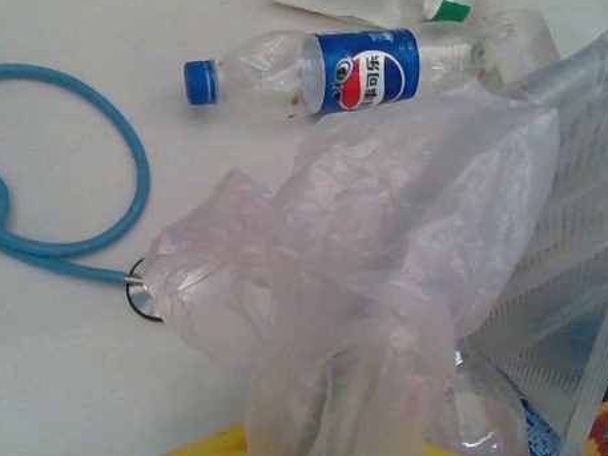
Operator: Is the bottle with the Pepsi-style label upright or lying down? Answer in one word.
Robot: Lying
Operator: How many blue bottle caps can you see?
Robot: There is one blue bottle cap.
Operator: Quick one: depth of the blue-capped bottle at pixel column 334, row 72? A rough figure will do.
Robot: 0.38 m
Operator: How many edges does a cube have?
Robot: A cube has twelve edges.
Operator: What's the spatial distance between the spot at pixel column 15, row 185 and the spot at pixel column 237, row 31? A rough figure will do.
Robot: 0.21 m
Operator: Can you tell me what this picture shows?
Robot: A crumpled translucent plastic bag lies on a pale surface among clear plastic bottles, a loop of blue tubing or cord, and some mesh-like material.
